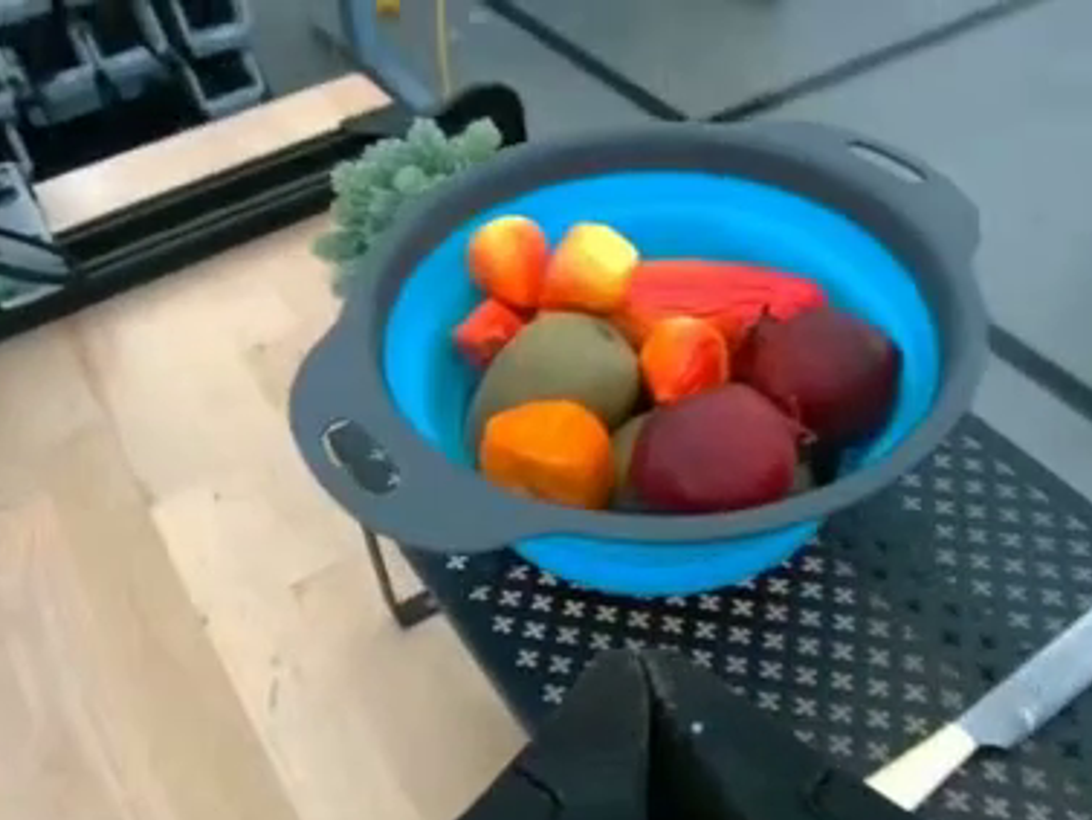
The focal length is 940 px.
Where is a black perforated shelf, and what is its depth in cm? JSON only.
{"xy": [829, 653], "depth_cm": 30.9}
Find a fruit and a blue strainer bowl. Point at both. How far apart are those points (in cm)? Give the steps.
Fruit: at (656, 366), depth ≈ 30.8 cm
Blue strainer bowl: at (424, 346), depth ≈ 33.1 cm
Offset across the image ≈ 8.0 cm
Depth offset = 33.1 - 30.8 = 2.3 cm
Total distance = √(offset across the image² + depth offset²) = √(8.0² + 2.3²) = 8.3 cm
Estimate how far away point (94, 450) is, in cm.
58.0
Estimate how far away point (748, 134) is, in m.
0.353
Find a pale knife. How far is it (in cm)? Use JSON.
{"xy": [1035, 696], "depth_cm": 29.1}
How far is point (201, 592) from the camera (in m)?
0.509
